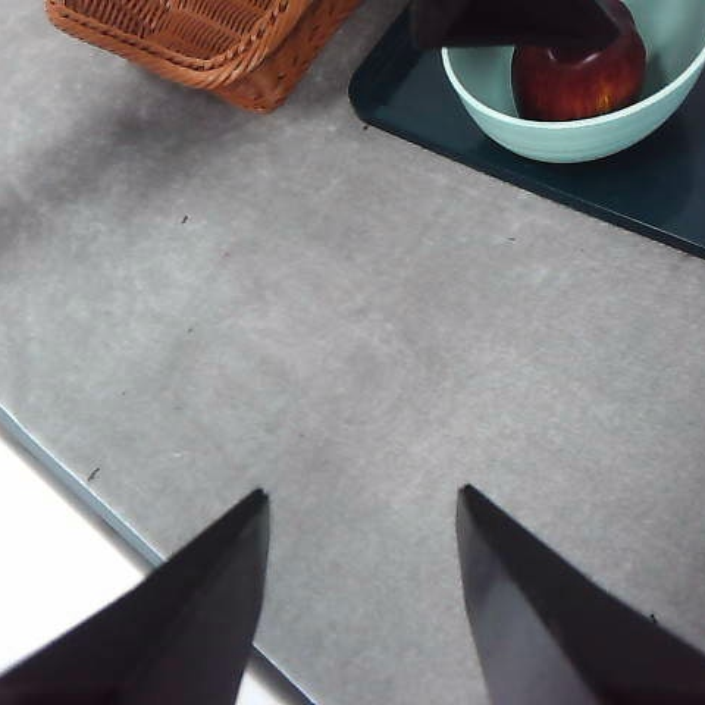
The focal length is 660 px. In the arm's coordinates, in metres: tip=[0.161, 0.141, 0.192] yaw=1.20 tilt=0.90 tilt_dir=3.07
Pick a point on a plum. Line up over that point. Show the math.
Plum: pixel (580, 75)
Where the gripper would land: (504, 609)
Gap right in the picture ≈ 0.061 m
Gap up in the picture ≈ 0.213 m
Picture right, in the arm's axes = (cos(yaw), sin(yaw)) = (cos(1.20), sin(1.20)) = (0.362, 0.932)
Picture up, in the arm's axes = (-sin(yaw), cos(yaw)) = (-0.932, 0.362)
Move = gap right · picture right + gap up · picture up = 0.061 · (0.362, 0.932) + 0.213 · (-0.932, 0.362) = (-0.176, 0.134) m
Goal = tip + move = (0.161, 0.141) + (-0.176, 0.134) = (-0.015, 0.275) m
Length of the move = √((-0.176)² + 0.134²) = 0.221 m
Lined up before moving (within 0.02 m)? 0.221 ≥ 0.02, so no
